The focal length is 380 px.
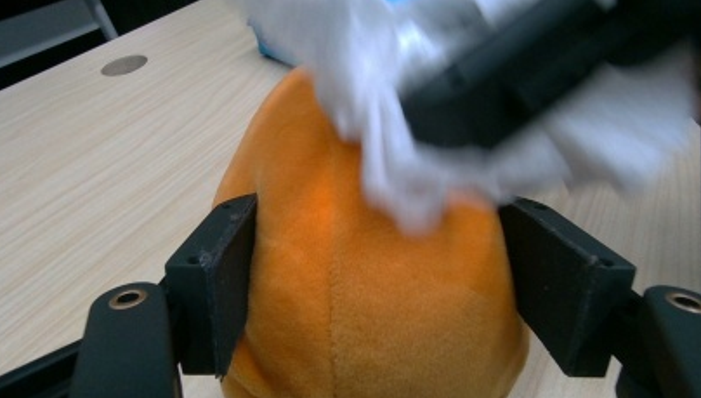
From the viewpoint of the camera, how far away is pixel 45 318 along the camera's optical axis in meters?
0.19

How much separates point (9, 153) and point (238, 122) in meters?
0.19

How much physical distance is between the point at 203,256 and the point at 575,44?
0.08 m

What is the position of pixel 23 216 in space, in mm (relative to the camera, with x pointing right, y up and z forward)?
(-222, -12, 249)

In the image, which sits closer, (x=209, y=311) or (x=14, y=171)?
(x=209, y=311)

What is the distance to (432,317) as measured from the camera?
0.07m

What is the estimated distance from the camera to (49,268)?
0.22m

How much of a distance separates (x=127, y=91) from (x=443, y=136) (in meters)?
0.39

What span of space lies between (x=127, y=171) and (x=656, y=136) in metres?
0.30

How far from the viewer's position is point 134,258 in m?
0.22

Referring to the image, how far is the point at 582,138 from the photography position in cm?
7.6

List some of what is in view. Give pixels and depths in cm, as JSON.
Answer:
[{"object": "plush toy", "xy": [360, 291], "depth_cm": 7.1}, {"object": "wipe", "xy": [386, 73], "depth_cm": 6.7}]

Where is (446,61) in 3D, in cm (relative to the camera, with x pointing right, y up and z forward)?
(1.7, 2.4, 6.6)

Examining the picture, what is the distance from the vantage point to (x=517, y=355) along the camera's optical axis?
8.7cm

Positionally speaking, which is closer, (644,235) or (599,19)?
(599,19)

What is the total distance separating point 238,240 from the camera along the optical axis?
75 mm

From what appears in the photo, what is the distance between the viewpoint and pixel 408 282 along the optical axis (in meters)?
0.07

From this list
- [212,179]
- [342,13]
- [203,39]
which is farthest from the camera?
[203,39]
